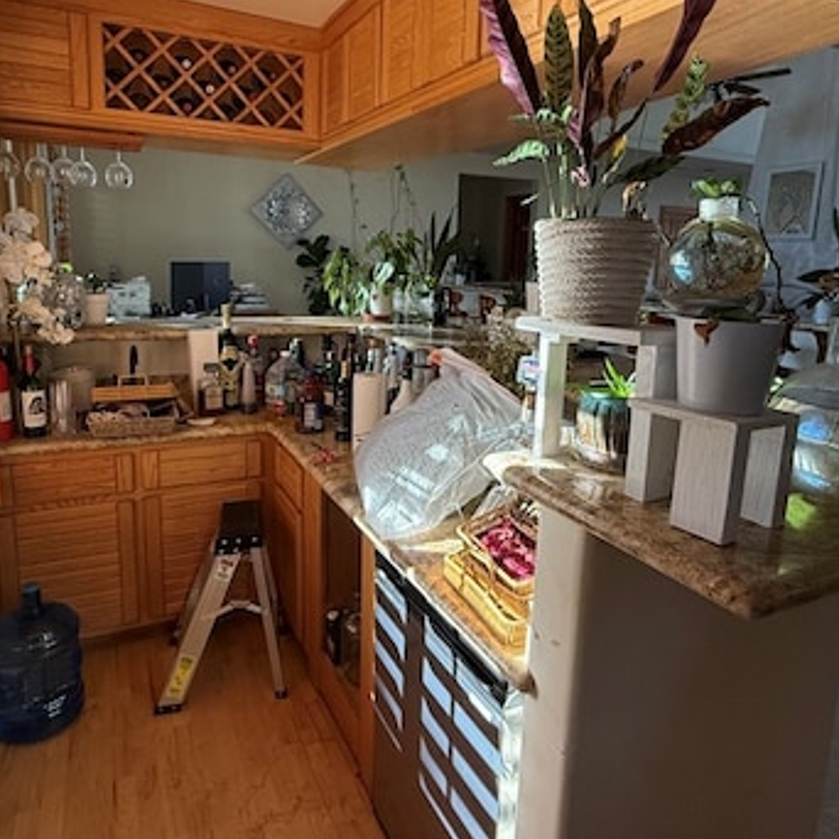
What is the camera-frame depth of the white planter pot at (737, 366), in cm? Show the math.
Edges: (676, 365), (778, 365)
True size across the view ≈ 12.1 cm
Apparent size = 778 − 676 = 102 px
Focal length ≈ 630 px
Distance from the camera = focal length × true size / apparent size = 630 × 12.1 / 102 = 74.7 cm
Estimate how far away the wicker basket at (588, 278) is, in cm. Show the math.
Edges: (536, 265), (653, 265)
True size across the view ≈ 17.5 cm
Apparent size = 653 − 536 = 117 px
Distance from the camera = focal length × true size / apparent size = 630 × 17.5 / 117 = 94.2 cm
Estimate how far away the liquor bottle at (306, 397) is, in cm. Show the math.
Edges: (308, 369), (308, 433)
True size across the view ≈ 24.3 cm
Apparent size = 433 − 369 = 64 px
Distance from the camera = focal length × true size / apparent size = 630 × 24.3 / 64 = 239.2 cm
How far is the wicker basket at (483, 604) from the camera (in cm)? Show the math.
Edges: (442, 565), (527, 632)
True size across the view ≈ 20.4 cm
Apparent size = √((527 − 442)² + (632 − 565)²) = 108 px
Distance from the camera = focal length × true size / apparent size = 630 × 20.4 / 108 = 119.0 cm
